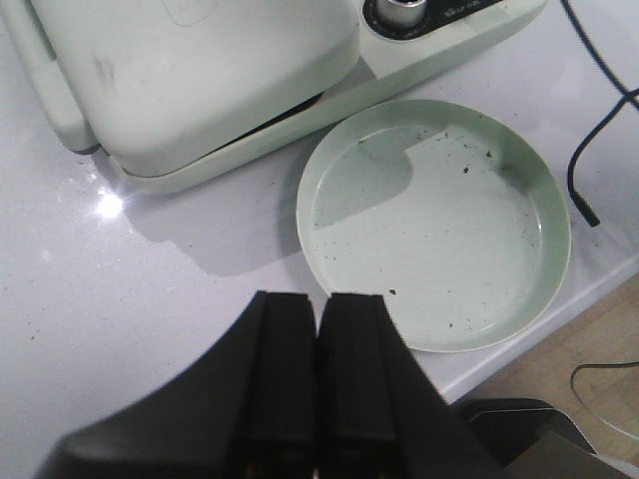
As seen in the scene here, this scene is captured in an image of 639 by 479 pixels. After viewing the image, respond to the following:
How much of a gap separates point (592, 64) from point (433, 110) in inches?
6.22

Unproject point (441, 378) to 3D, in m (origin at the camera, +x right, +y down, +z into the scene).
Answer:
(0.077, 0.103, 0.313)

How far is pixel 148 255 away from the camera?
33.3cm

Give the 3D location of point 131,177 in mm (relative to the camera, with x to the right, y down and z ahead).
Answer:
(-112, -24, 290)

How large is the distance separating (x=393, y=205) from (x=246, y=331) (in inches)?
10.45

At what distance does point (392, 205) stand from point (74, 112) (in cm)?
20.9

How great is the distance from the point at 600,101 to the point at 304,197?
0.259 metres

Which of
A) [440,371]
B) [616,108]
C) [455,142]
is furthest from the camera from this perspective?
[616,108]

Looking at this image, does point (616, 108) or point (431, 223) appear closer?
point (431, 223)

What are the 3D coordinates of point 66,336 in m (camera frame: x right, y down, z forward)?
(-0.159, 0.075, 0.310)

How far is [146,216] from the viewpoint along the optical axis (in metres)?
0.344

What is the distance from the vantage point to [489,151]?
0.370m

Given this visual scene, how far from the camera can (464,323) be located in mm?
321

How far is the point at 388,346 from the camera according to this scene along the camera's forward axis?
9.3 cm

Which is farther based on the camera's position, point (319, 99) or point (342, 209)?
point (342, 209)

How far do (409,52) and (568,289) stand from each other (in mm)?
195

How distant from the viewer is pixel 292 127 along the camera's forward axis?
1.045ft

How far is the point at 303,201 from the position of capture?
1.098ft

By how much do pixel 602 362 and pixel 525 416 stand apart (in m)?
0.258

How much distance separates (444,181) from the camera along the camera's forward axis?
35.9 cm

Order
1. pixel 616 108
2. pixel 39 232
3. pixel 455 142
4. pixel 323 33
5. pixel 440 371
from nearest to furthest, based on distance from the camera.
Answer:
pixel 323 33 → pixel 440 371 → pixel 39 232 → pixel 455 142 → pixel 616 108

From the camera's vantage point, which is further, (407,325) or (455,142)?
(455,142)

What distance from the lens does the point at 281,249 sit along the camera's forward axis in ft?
1.111
